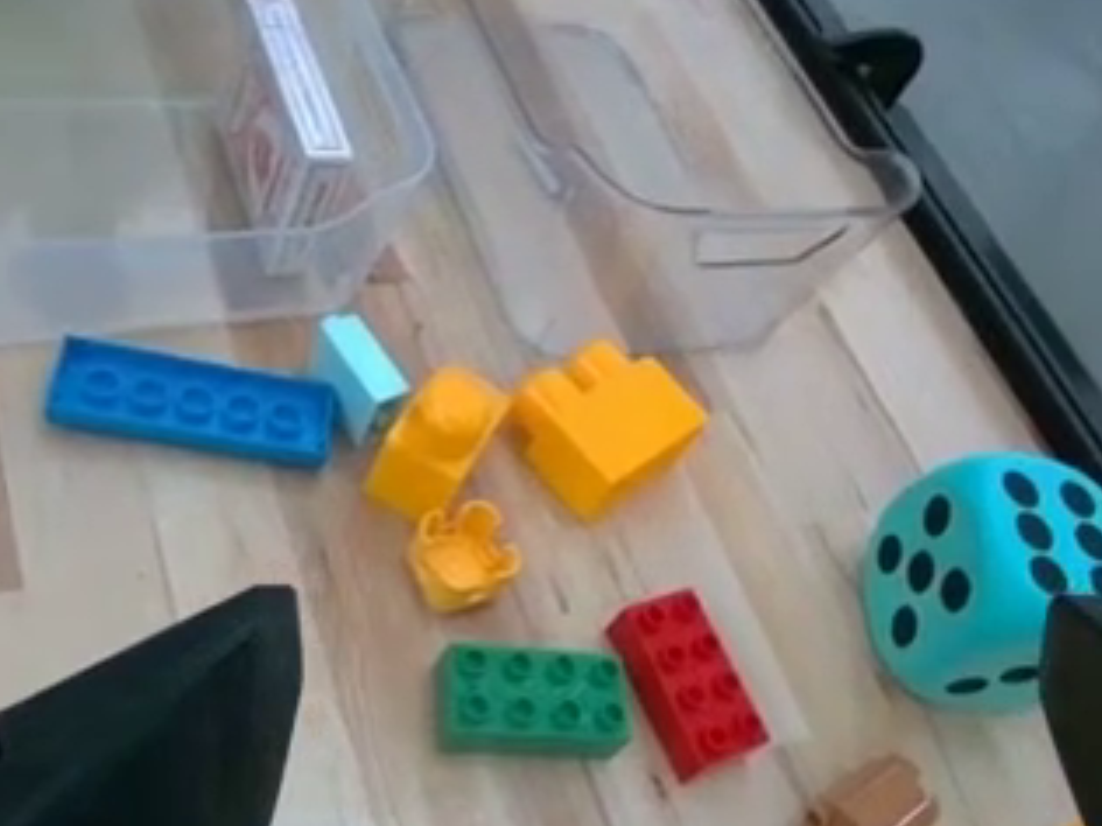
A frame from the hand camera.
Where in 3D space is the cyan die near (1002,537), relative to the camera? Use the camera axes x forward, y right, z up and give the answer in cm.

42.9, 16.4, -3.6

